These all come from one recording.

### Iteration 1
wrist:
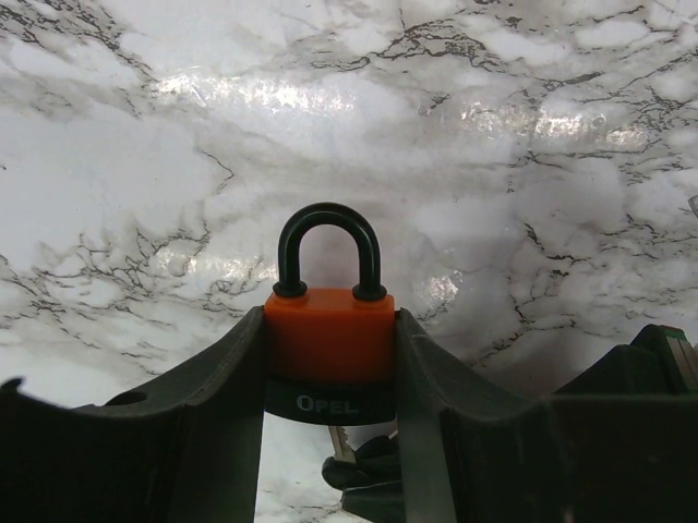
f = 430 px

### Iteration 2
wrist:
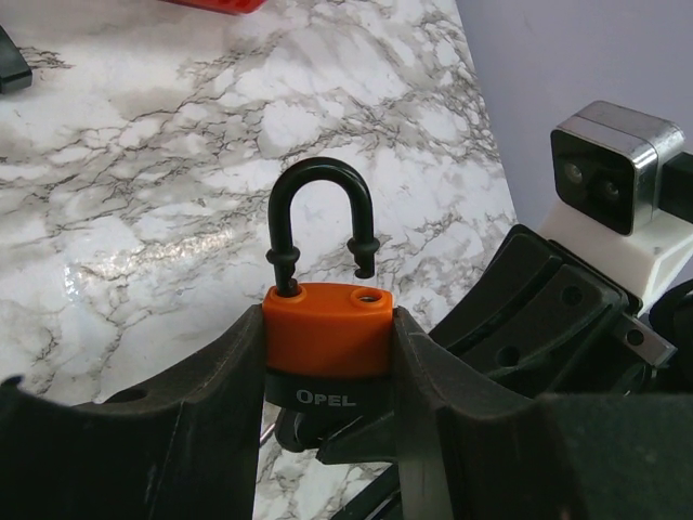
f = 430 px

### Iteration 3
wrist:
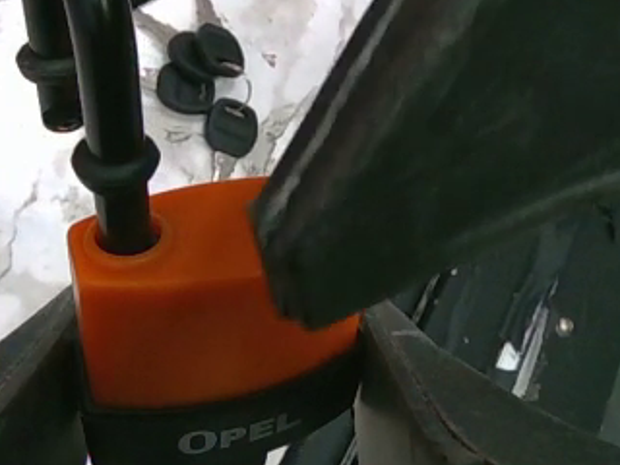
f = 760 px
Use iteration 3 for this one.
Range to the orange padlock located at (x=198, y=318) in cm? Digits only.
9.7
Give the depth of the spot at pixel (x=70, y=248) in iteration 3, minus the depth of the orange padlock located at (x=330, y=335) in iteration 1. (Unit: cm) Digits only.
-3.2
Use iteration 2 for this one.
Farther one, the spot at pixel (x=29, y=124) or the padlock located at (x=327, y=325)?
spot at pixel (x=29, y=124)
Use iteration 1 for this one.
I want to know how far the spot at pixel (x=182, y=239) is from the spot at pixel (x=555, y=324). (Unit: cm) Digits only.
16.0
